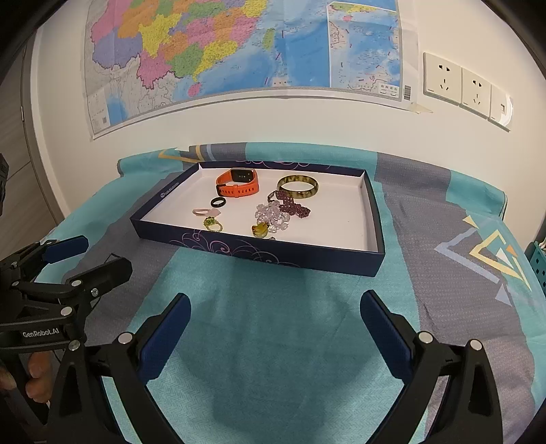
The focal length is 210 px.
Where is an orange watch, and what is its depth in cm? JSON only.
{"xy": [247, 176], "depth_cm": 32.7}
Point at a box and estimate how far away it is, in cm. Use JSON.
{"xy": [340, 238], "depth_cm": 22.4}
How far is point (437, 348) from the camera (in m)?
0.052
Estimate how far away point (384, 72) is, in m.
0.242
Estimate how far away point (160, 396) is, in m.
0.103
